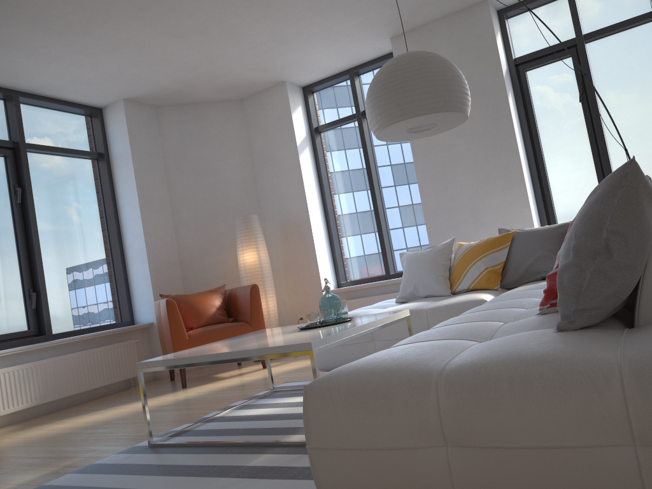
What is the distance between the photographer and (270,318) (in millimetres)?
5968

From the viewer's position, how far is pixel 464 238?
538cm

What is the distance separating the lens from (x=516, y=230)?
4171 millimetres

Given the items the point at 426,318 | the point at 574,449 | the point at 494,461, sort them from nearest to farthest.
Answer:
the point at 574,449
the point at 494,461
the point at 426,318

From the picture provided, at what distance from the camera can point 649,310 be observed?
1597mm

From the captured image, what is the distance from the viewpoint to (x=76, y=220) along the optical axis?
19.1 ft

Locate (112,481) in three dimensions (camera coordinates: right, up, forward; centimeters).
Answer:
(-90, -100, 239)

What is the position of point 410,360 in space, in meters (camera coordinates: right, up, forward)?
(0.23, -0.32, 1.54)

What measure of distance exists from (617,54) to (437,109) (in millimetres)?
3098

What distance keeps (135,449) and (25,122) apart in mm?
3979

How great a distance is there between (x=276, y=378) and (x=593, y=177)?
3410 millimetres

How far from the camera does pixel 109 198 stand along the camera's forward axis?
6.10 m

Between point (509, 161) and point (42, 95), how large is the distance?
4.55 m

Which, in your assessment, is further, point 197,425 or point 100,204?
point 100,204

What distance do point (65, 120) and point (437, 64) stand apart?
14.5ft

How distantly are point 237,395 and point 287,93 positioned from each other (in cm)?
362

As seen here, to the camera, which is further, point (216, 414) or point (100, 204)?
point (100, 204)

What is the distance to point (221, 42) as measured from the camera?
16.8ft

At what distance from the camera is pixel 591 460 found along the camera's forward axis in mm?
1210

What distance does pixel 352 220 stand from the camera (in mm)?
6507

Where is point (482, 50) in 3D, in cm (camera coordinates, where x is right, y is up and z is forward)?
(145, 180, 524)

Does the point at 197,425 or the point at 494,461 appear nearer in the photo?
the point at 494,461

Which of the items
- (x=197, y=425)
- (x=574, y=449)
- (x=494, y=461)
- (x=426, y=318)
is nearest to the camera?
(x=574, y=449)
